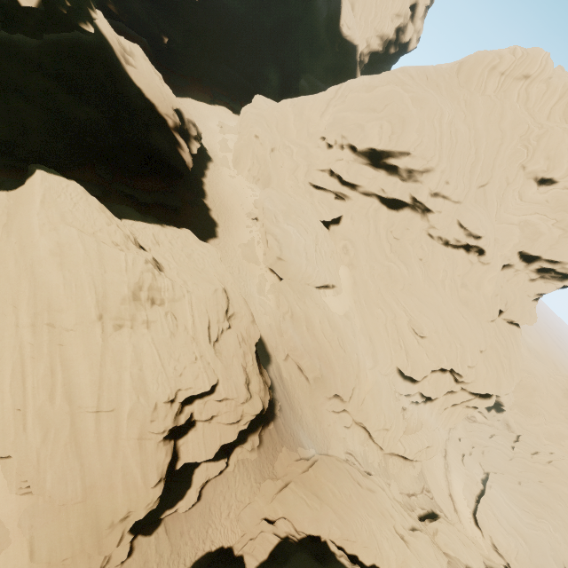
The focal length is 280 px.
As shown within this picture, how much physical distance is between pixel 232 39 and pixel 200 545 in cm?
7161

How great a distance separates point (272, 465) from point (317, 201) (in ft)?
101

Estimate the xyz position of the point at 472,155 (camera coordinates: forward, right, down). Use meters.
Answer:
(34.75, 23.08, -15.69)

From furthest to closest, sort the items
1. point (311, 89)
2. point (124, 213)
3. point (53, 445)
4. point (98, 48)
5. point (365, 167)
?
point (311, 89)
point (365, 167)
point (98, 48)
point (124, 213)
point (53, 445)

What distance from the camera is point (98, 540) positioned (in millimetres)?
11719

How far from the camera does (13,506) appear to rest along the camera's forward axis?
40.5ft

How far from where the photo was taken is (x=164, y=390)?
45.1 feet

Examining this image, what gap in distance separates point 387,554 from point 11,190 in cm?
3157

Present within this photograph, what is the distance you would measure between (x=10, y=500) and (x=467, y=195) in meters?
46.8

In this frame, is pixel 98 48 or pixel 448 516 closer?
pixel 98 48

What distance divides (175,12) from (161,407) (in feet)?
204

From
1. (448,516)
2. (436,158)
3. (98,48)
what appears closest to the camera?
(98,48)

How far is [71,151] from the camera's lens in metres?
23.8

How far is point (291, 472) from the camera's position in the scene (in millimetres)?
22484

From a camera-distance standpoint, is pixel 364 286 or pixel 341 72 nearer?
pixel 364 286

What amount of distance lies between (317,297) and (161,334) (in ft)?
67.1

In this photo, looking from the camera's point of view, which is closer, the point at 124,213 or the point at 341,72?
the point at 124,213

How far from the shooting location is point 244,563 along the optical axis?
16.0m

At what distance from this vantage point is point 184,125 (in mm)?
32188

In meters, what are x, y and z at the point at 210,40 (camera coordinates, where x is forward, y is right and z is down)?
(51.88, -13.37, -44.50)

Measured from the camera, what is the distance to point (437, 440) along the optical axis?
130 ft

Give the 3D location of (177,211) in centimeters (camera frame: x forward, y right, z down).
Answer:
(3019, -1137, -769)

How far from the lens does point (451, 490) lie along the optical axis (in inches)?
1741
